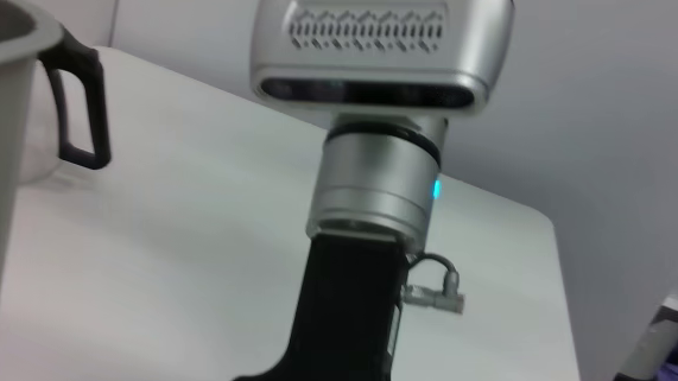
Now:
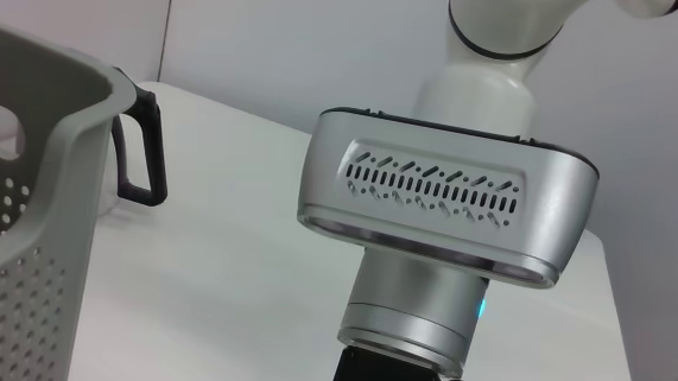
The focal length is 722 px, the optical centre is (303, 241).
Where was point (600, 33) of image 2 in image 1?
[557, 13]
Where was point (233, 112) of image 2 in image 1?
[187, 81]
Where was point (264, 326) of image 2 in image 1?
[208, 295]
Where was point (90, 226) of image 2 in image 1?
[13, 173]
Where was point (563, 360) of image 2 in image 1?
[510, 334]
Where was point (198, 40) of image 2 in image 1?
[152, 6]
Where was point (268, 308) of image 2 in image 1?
[214, 276]
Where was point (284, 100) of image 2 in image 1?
[240, 71]
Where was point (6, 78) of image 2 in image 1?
out of view
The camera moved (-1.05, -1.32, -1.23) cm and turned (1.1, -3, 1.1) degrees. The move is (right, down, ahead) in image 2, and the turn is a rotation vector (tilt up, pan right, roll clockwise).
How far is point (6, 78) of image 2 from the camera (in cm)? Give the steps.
Same point in image 1: out of view, so can't triangulate
Estimated depth ~ 34.7 cm
